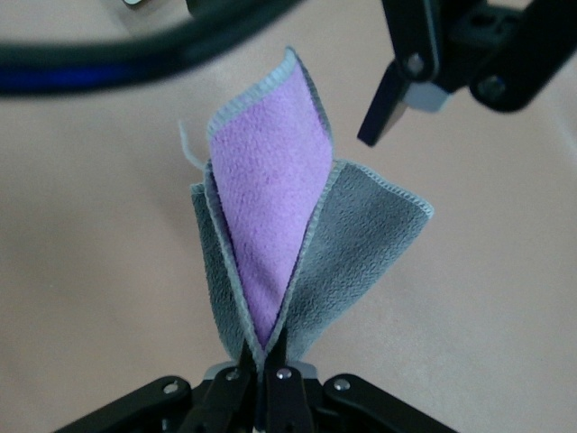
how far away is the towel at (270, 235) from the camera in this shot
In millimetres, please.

164 millimetres or so.

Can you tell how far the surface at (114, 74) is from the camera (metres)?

Around 0.136 metres.

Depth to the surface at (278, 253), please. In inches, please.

Around 6.5 inches.

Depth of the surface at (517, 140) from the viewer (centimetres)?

Somewhere near 43.6 centimetres.

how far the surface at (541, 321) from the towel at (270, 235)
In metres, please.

Best guess: 0.438 metres.

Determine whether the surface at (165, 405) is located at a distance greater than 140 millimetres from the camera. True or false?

False

